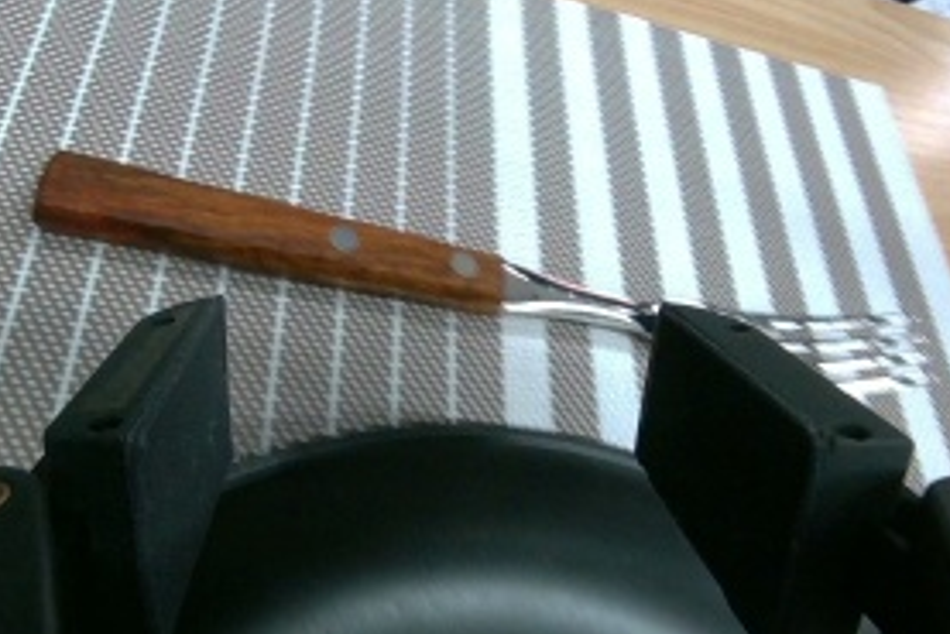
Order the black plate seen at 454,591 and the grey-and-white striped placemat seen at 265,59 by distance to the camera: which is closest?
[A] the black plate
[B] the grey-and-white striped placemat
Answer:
[A]
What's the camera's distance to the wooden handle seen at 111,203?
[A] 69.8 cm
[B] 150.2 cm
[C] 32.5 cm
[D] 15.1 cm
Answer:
[D]
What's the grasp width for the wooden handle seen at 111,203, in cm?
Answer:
1.5 cm
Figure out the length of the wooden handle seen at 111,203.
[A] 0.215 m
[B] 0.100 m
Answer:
[B]
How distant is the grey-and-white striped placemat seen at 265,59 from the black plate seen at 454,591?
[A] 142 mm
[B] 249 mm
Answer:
[A]
